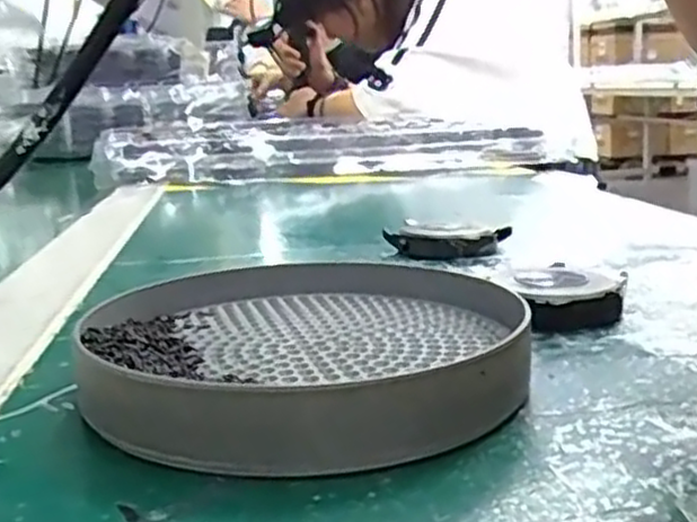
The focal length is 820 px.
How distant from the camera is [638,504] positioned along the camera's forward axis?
148 millimetres

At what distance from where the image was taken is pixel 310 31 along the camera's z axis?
1443 millimetres

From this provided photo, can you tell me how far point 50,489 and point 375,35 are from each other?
1206 mm

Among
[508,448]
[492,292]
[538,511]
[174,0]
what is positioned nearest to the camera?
[538,511]

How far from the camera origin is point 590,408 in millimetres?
193

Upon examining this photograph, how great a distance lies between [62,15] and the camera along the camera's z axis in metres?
2.307

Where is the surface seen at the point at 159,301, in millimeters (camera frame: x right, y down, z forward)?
(-57, 12, 247)

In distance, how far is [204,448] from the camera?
0.163 metres

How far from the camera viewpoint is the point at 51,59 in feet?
5.053

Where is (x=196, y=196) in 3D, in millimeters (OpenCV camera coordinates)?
(-120, -51, 645)

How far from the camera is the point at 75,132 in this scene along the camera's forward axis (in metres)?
1.070

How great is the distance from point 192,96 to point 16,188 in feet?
0.836

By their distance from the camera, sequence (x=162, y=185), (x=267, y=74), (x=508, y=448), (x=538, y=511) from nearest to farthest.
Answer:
(x=538, y=511)
(x=508, y=448)
(x=162, y=185)
(x=267, y=74)

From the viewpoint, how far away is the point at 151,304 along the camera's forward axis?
0.245 meters

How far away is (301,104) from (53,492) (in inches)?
49.52

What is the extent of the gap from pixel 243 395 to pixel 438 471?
0.043 m

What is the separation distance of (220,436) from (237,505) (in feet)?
0.047

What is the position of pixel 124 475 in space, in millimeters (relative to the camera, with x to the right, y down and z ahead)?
(-46, 44, 167)

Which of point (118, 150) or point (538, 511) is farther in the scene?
point (118, 150)

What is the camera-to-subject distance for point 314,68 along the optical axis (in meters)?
1.526

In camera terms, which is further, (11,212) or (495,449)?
(11,212)

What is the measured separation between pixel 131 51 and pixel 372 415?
1778 millimetres

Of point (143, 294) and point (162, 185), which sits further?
point (162, 185)
